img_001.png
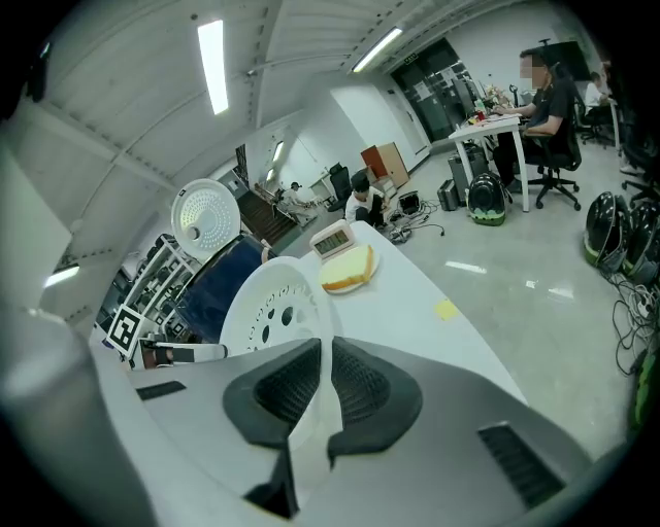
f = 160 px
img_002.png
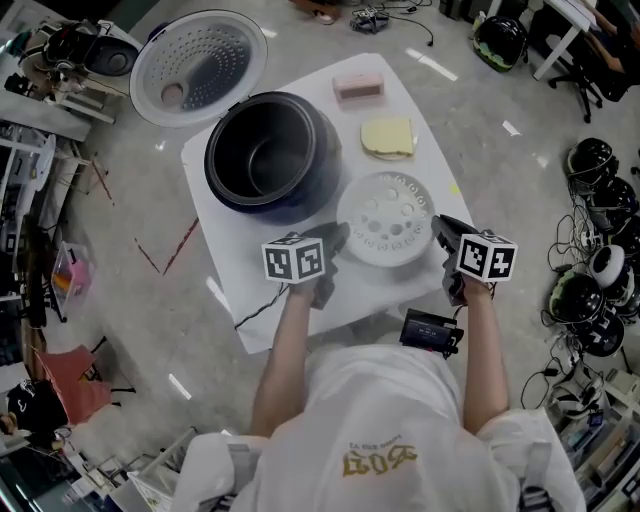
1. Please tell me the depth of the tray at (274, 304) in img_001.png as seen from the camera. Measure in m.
about 0.20 m
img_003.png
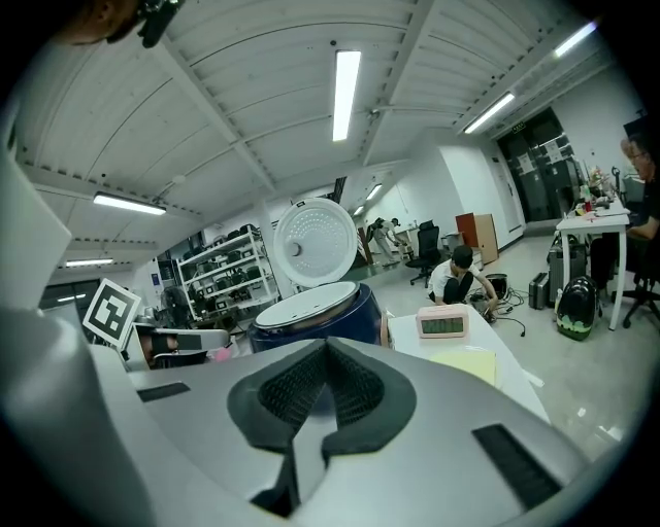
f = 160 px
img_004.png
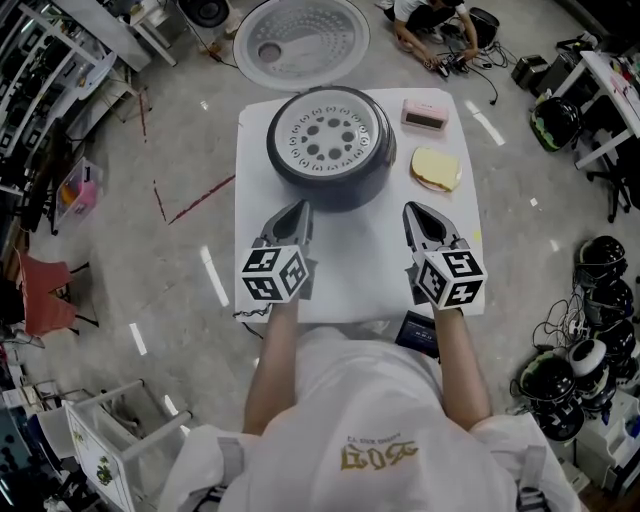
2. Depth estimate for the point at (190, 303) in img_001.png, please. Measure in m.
about 0.23 m
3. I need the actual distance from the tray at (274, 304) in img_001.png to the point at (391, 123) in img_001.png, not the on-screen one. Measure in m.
about 4.24 m
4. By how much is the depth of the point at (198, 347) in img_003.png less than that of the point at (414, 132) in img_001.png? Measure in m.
2.81 m
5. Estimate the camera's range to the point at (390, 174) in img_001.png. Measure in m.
about 2.67 m
